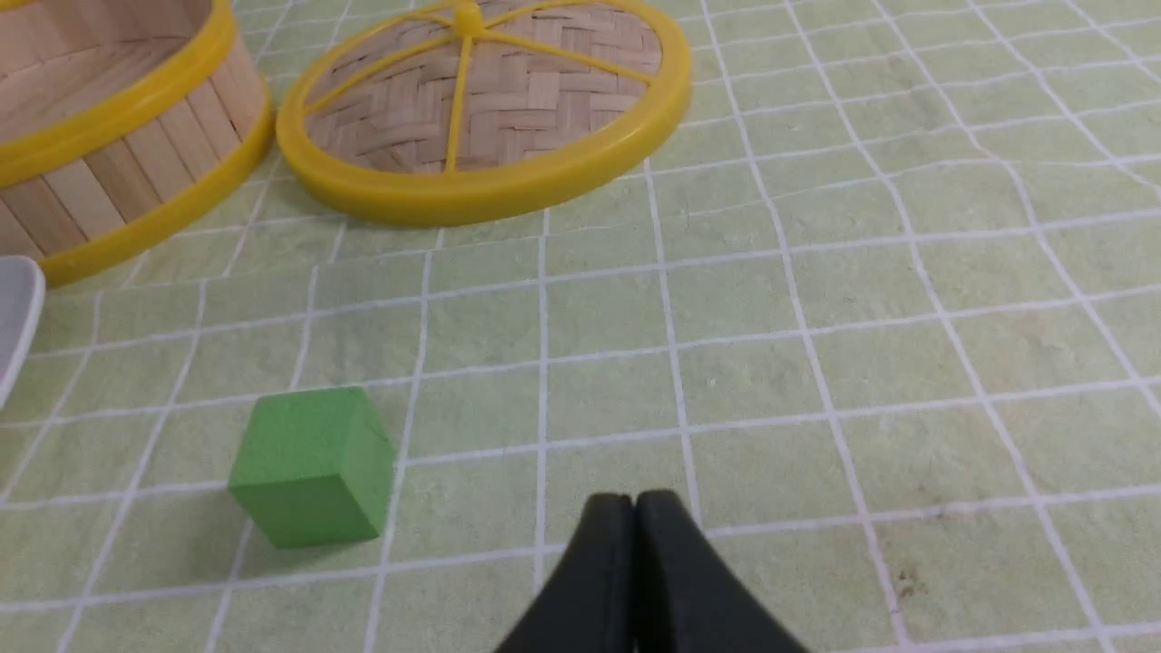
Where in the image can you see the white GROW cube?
No white GROW cube in view, so I can't say.
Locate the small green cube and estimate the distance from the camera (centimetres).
(314, 465), 23.8 cm
